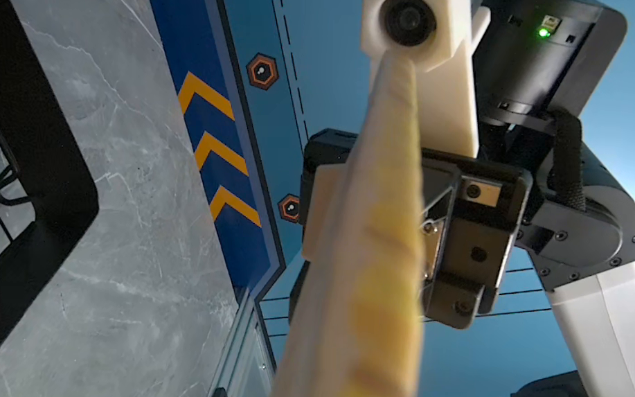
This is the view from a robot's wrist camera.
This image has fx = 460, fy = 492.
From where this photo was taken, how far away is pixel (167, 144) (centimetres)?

~55.7 cm

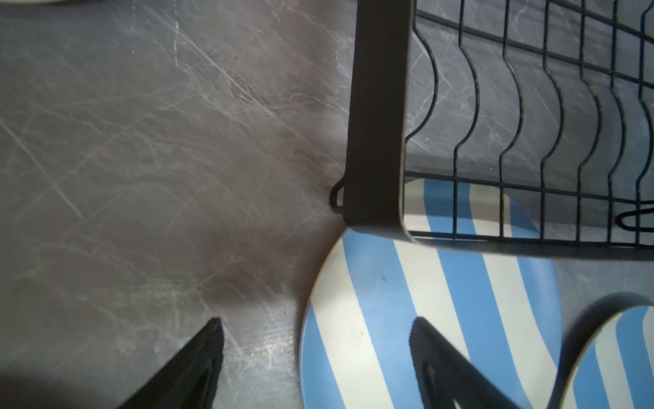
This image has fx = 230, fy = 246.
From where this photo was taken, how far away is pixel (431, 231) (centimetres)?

~16.1 cm

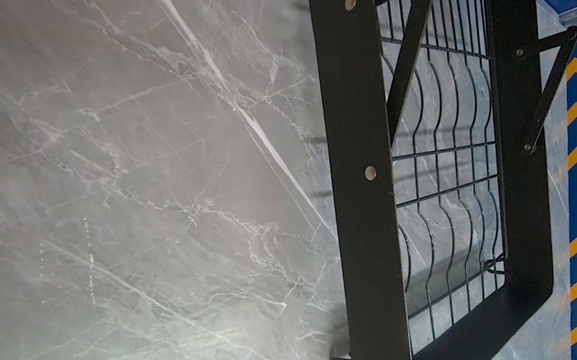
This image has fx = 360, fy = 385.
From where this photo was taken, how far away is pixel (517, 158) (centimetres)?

~40.3 cm

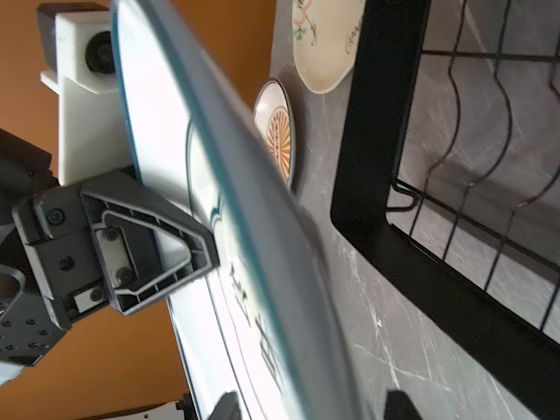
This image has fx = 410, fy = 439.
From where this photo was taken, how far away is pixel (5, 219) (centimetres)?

~25.8 cm

